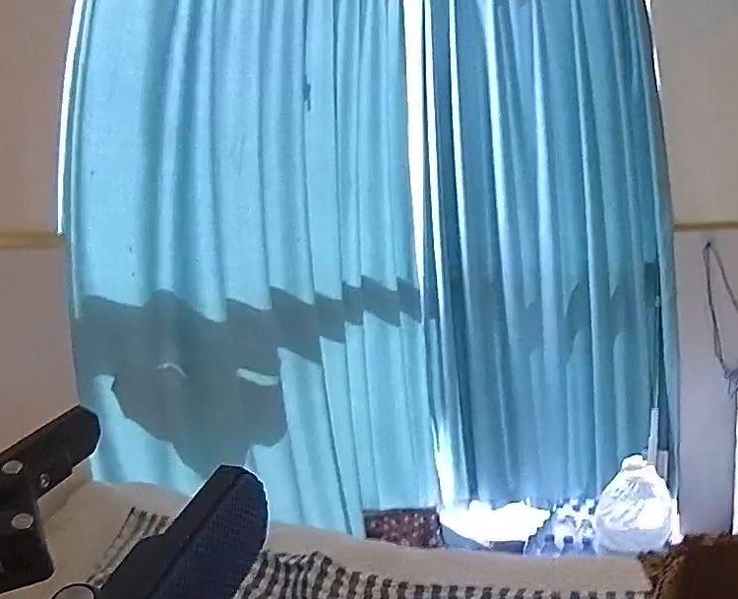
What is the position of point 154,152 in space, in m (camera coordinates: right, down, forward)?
(-0.477, -0.308, 1.243)

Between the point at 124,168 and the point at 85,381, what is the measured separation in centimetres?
42.3

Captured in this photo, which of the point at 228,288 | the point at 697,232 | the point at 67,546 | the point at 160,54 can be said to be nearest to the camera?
the point at 67,546

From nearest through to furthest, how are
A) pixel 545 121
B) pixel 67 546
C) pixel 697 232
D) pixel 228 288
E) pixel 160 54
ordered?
pixel 67 546 → pixel 160 54 → pixel 228 288 → pixel 697 232 → pixel 545 121

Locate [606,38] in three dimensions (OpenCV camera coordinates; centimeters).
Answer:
(87.0, -101.8, 206.1)

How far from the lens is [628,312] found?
6.891 ft

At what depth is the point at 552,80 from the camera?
7.190 ft

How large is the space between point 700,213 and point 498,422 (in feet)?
3.753

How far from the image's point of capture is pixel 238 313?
1414 mm

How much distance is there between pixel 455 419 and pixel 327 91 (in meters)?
1.375

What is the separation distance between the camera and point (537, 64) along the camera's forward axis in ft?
7.261

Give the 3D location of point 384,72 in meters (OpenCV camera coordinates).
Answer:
(0.029, -0.845, 2.177)

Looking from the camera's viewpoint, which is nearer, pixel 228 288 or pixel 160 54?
pixel 160 54

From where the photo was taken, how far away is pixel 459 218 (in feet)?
7.881

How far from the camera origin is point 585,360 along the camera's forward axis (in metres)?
2.198

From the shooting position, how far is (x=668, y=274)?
6.453ft

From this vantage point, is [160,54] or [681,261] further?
[681,261]

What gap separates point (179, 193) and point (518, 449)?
5.560ft

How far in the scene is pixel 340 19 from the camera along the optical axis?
1.882 m

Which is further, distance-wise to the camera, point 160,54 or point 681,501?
point 681,501

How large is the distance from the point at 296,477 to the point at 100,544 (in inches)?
32.19

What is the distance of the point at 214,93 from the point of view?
4.491 ft

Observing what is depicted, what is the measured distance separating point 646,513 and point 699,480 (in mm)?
575
